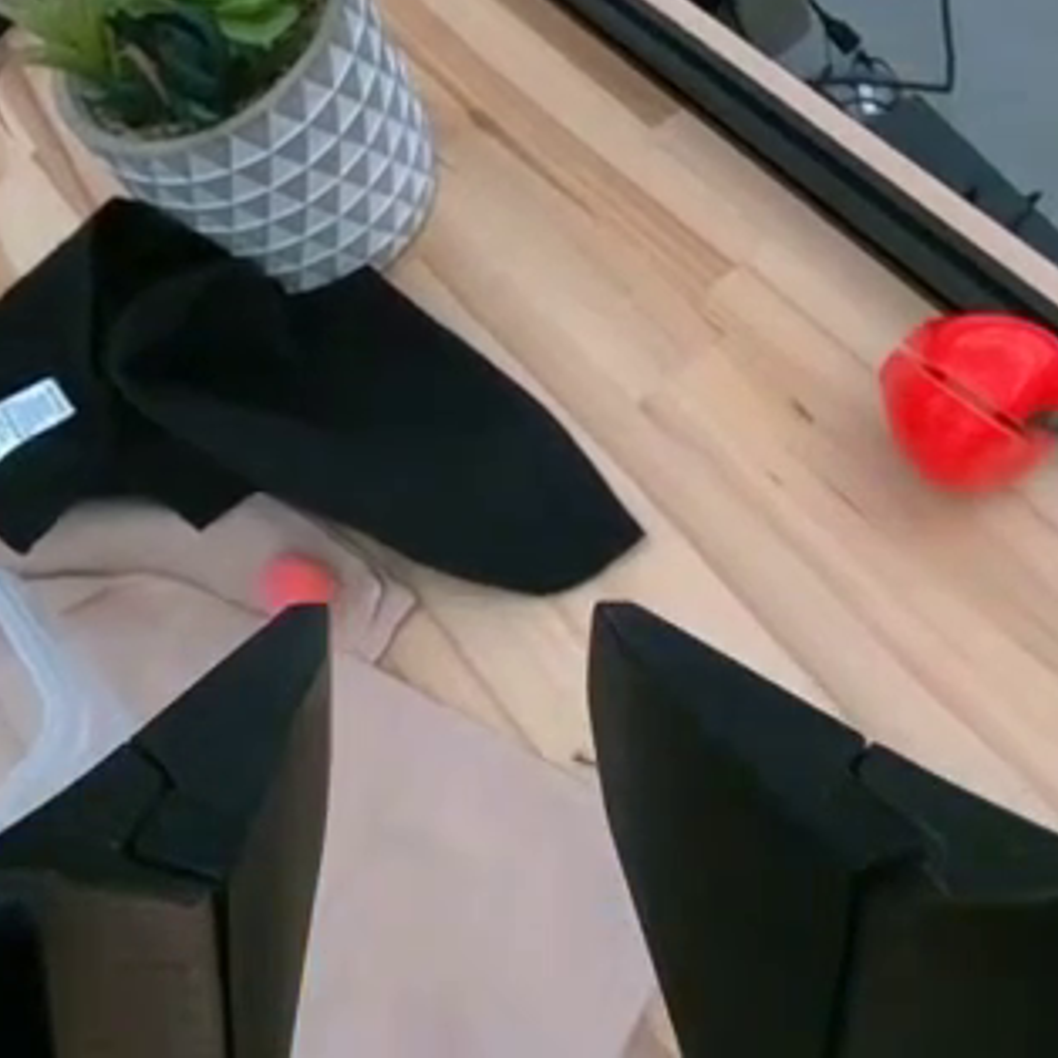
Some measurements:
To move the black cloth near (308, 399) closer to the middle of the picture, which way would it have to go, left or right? right
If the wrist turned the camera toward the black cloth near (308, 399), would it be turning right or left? left
